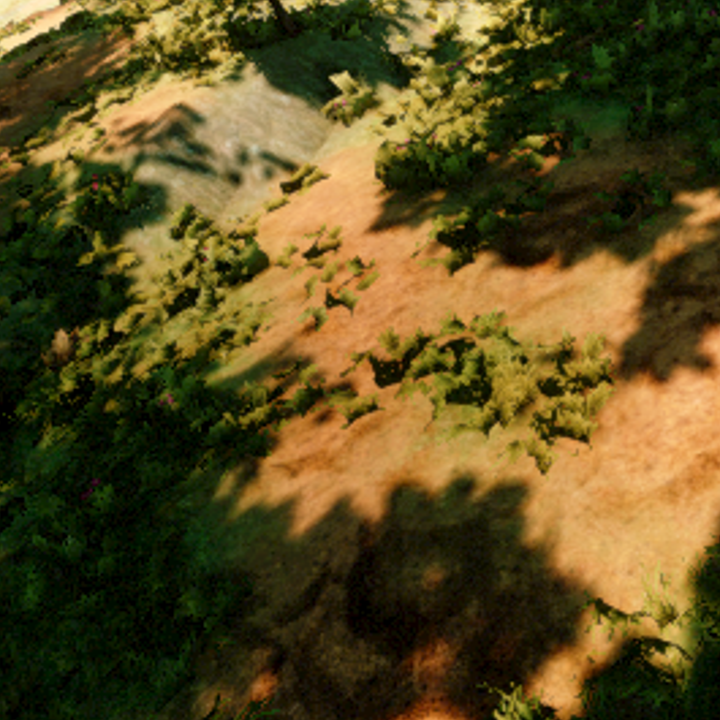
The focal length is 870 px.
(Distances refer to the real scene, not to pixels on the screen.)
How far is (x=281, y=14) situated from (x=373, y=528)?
7545 mm

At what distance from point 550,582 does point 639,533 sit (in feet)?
1.72

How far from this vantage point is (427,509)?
5.47 m

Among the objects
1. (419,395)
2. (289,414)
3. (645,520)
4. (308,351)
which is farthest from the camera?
(308,351)

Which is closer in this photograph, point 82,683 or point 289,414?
point 82,683

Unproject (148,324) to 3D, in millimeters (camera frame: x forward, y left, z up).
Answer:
(8763, 1895, 407)

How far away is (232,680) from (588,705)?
6.72 ft

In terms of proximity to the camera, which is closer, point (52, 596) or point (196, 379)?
point (52, 596)

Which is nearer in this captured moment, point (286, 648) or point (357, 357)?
point (286, 648)

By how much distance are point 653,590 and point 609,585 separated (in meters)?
0.23

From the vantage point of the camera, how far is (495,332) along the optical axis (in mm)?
6385

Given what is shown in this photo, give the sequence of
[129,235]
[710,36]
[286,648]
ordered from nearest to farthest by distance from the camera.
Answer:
[286,648]
[710,36]
[129,235]

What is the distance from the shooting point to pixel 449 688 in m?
4.58

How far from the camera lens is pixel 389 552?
5.39 metres

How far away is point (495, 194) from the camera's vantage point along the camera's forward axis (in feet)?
25.6

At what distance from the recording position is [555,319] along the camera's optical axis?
20.3 feet

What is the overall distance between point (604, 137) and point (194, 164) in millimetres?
4742

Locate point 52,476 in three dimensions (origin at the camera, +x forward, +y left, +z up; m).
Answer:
(7.47, 2.22, -0.78)

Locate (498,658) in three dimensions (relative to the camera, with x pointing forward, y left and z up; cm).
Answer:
(454, -71, -141)

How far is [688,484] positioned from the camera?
4.65 meters

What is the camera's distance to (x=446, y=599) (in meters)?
4.95

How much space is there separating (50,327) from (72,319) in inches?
7.8

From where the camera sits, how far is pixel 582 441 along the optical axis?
5219 mm
